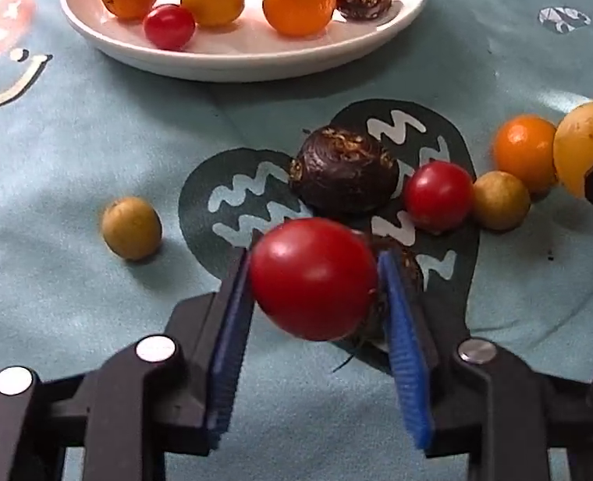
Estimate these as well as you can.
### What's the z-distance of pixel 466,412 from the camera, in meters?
0.075 meters.

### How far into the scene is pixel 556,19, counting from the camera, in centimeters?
30.4 centimeters.

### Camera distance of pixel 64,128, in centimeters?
23.5 centimeters.

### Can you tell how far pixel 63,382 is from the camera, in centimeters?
7.9 centimeters.

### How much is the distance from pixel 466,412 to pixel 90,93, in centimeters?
25.5 centimeters.

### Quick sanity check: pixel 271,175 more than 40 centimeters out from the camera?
No.

